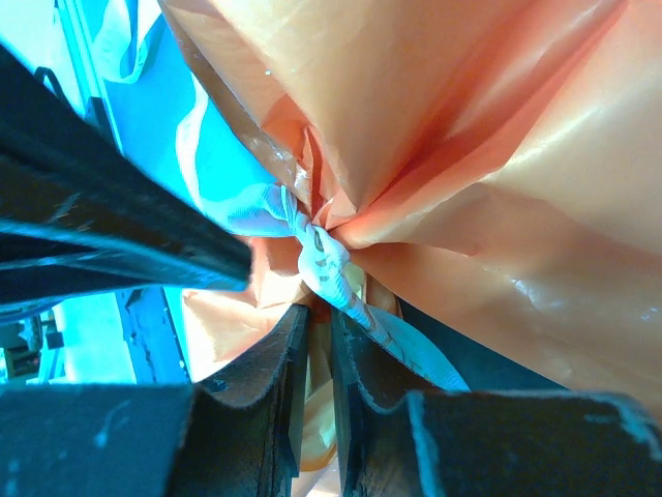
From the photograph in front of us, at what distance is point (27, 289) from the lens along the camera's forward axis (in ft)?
0.385

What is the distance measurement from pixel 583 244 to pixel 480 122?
0.037m

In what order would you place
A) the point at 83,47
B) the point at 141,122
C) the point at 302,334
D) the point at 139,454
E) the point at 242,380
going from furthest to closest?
the point at 83,47 > the point at 141,122 > the point at 302,334 > the point at 242,380 > the point at 139,454

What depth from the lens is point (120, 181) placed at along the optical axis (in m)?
0.095

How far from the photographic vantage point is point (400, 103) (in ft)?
0.308

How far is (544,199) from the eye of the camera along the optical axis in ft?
0.283

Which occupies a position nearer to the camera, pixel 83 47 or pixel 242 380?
pixel 242 380

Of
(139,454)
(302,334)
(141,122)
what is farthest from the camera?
(141,122)

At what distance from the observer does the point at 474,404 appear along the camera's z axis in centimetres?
3.3

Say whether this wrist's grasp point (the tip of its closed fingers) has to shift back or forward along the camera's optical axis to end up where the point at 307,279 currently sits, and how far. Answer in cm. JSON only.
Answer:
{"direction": "back", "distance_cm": 3.0}

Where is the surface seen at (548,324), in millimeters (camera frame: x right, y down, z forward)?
(53, 18, 97)

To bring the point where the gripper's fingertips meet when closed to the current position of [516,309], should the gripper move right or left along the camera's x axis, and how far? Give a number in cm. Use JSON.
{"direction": "right", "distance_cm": 5.0}

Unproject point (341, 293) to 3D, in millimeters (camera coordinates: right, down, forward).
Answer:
(3, 12, 115)

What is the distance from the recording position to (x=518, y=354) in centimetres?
10.3

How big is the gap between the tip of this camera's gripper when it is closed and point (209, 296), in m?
0.048

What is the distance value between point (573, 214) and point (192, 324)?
140mm

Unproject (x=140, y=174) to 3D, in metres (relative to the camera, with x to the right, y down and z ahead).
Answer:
(-0.047, -0.019, 0.099)

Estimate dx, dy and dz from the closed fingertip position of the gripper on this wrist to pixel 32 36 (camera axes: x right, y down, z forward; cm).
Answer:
(-38.7, -30.2, 37.6)

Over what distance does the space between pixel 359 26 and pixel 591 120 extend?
0.159 ft

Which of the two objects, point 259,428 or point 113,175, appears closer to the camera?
point 259,428

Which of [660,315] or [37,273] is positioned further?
[37,273]

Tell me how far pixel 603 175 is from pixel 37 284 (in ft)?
0.485

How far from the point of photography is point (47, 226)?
8.2 cm

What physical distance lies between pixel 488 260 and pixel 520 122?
0.033 m

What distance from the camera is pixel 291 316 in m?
0.120

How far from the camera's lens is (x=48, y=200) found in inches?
3.24

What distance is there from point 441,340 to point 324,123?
0.076 m
